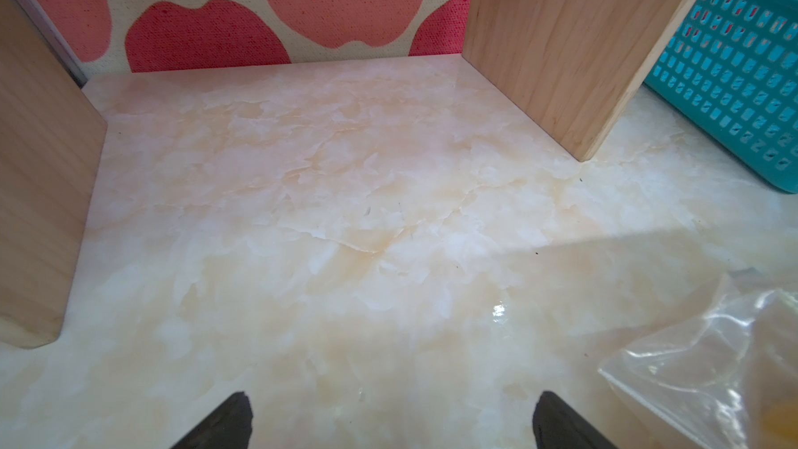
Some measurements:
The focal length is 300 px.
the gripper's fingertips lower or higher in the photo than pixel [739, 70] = Lower.
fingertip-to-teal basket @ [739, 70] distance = 14.1 inches.
